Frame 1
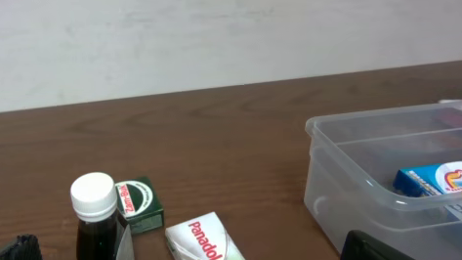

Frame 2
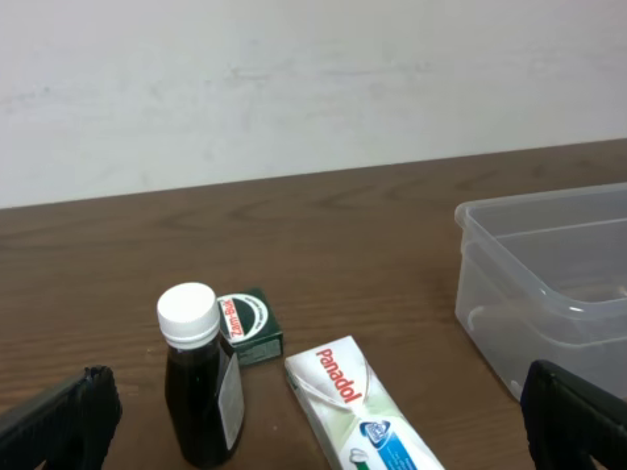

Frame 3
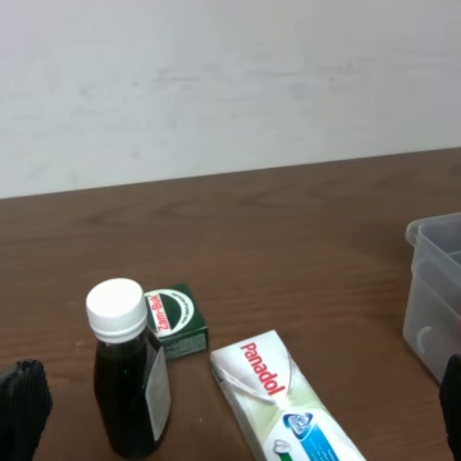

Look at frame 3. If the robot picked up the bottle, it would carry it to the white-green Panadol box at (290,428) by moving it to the right in the frame.
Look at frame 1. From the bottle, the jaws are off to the right as seen in the photo.
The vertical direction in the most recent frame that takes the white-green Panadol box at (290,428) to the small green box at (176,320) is up.
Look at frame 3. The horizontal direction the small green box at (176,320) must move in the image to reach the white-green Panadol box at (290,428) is right.
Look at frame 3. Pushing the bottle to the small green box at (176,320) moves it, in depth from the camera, farther
